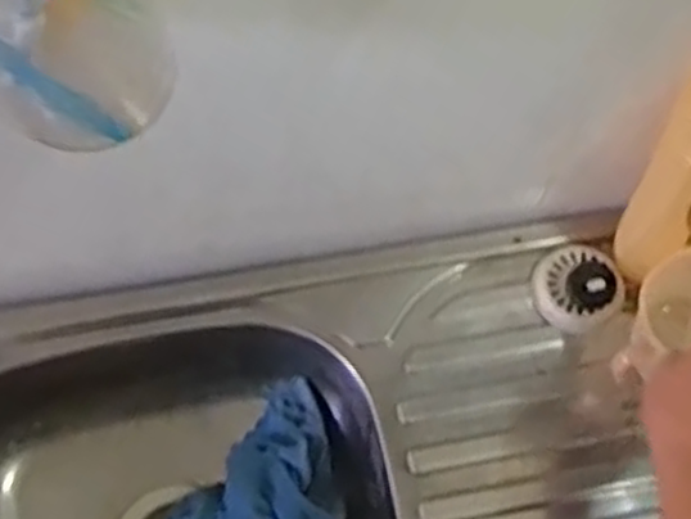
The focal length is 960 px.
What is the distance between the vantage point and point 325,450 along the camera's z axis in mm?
818

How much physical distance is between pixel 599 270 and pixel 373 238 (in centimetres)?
18.1

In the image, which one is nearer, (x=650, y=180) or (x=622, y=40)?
(x=622, y=40)

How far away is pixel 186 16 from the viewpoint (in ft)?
1.620

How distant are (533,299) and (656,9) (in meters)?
0.271

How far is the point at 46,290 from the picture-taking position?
761mm

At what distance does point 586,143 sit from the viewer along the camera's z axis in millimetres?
702

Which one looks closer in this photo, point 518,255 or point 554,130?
point 554,130

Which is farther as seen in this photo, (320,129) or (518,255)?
(518,255)

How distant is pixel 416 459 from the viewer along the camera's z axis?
2.384 ft

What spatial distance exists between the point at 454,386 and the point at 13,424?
1.194 ft

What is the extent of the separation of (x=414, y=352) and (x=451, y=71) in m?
0.247

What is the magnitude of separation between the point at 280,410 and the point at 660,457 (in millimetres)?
365

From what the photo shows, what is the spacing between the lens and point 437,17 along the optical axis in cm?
53.9

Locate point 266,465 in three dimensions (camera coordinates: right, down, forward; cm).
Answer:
(-6.5, 16.9, 78.6)

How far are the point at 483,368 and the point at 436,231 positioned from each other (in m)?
0.120

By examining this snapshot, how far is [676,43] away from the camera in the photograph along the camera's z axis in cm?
60.4

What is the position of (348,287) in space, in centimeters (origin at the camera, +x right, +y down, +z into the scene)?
(0.3, 2.3, 78.1)

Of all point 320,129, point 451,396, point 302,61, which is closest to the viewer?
point 302,61

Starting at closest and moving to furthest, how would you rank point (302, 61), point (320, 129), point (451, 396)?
point (302, 61)
point (320, 129)
point (451, 396)

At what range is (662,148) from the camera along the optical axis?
2.181 ft

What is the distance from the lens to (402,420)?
0.736 metres

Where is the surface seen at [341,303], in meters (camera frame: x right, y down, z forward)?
(-0.004, 0.036, 0.775)
